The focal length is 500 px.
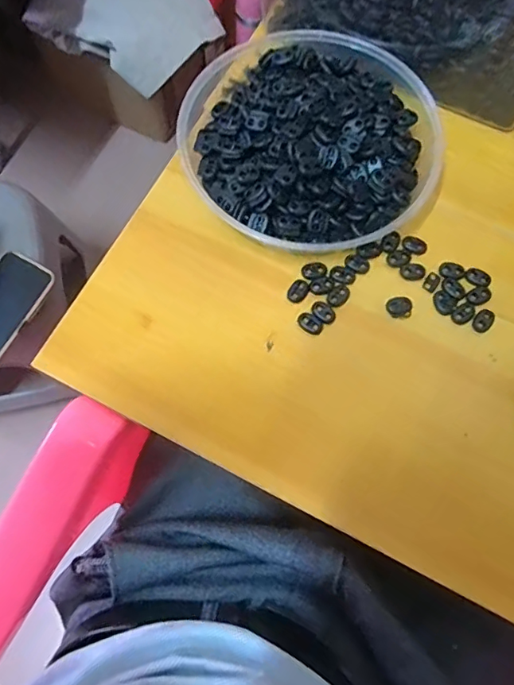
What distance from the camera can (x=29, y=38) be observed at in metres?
0.973

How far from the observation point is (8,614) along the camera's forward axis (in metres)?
0.370

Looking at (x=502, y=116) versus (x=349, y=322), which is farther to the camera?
(x=502, y=116)

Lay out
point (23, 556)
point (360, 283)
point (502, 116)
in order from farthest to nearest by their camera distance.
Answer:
point (502, 116) > point (360, 283) > point (23, 556)

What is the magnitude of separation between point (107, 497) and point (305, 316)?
0.771 ft

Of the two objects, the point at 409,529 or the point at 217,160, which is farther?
the point at 217,160

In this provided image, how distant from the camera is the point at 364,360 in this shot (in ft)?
1.390

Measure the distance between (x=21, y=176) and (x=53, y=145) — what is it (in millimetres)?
102

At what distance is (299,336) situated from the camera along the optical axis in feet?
1.398

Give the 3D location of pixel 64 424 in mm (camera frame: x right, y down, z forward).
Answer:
(-153, 66, 402)

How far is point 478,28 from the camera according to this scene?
18.31 inches

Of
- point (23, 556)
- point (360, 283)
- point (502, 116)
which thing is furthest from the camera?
point (502, 116)

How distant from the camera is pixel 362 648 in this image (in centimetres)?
37.9

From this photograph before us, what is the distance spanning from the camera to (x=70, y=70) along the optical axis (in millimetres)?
1066

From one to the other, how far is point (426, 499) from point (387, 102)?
0.350 meters

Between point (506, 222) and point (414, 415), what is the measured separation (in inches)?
7.90

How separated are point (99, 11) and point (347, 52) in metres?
0.602

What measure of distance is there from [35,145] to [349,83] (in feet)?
2.954

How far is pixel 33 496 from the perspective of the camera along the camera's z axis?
38.7 cm

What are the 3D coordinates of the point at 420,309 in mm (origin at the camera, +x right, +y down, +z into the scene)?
(140, -28, 432)

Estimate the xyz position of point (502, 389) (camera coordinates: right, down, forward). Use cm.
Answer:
(20.2, 3.9, 41.5)

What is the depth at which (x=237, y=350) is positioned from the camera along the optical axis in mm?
425

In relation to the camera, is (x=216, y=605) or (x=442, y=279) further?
(x=442, y=279)
